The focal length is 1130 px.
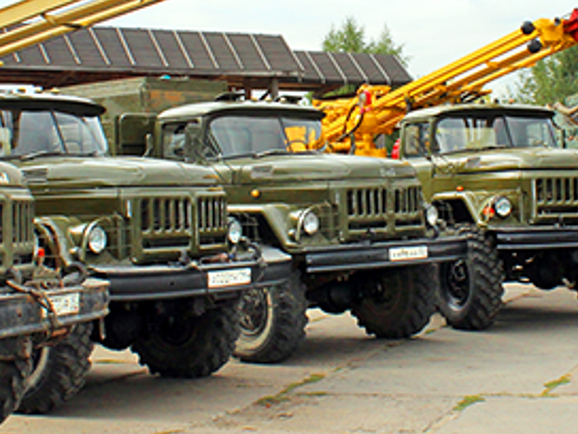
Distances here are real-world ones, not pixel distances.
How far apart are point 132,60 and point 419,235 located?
12.7 m

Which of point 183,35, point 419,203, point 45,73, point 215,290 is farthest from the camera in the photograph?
point 183,35

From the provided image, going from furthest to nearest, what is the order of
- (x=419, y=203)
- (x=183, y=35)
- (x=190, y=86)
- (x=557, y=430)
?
(x=183, y=35) → (x=190, y=86) → (x=419, y=203) → (x=557, y=430)

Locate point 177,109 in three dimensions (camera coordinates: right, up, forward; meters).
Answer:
(-1.00, 0.97, 10.19)

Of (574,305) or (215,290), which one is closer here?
(215,290)

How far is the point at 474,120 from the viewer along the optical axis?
1174cm

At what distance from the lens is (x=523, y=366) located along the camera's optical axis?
8.70 metres

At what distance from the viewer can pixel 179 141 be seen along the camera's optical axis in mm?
10041

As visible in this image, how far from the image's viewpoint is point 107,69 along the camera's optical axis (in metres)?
20.3

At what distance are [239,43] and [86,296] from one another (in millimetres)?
18939

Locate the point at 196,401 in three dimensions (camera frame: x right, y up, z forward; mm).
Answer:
(-629, -1259, 7850)

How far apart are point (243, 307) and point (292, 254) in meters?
0.78

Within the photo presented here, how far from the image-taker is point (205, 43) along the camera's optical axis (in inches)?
914

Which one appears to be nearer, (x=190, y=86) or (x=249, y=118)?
(x=249, y=118)

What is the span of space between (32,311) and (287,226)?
391 centimetres

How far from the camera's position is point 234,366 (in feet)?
30.4

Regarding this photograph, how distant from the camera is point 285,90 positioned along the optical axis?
23655 millimetres

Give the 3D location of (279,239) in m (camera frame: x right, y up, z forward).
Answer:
(-0.07, -0.18, 9.01)

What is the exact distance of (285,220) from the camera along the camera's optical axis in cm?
915

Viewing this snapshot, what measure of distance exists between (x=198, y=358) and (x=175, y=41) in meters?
15.3

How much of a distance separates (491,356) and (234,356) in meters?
2.14

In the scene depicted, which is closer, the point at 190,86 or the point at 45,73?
the point at 190,86

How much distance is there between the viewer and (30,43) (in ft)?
38.9
